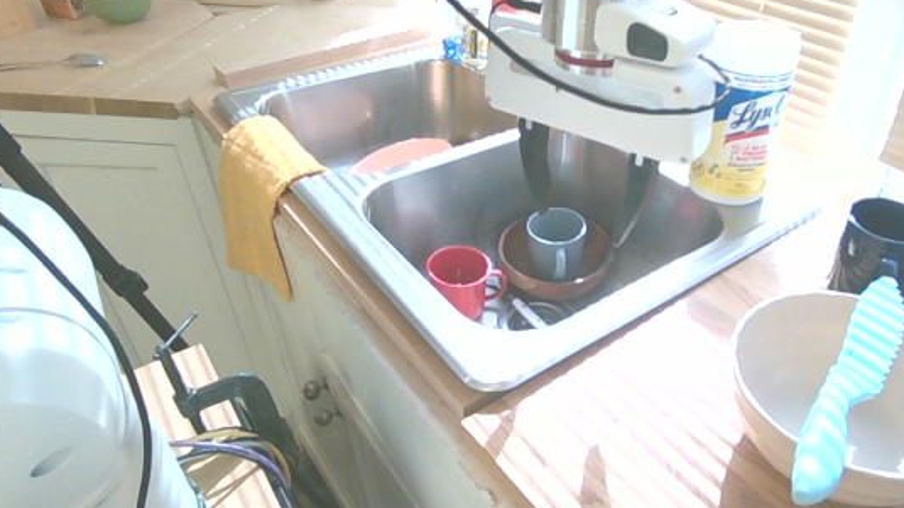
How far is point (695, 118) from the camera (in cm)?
47.0
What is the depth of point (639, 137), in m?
0.507
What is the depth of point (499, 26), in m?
0.537
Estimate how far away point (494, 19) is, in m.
0.553
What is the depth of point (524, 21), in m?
0.536
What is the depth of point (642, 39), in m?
0.453
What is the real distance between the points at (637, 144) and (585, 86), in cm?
6.1
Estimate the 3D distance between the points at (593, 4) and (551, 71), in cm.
8.5
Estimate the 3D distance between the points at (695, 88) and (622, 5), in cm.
7.5
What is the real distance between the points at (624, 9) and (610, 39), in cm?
2.2
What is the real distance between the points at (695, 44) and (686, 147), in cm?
7.5
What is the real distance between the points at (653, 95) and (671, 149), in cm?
4.2
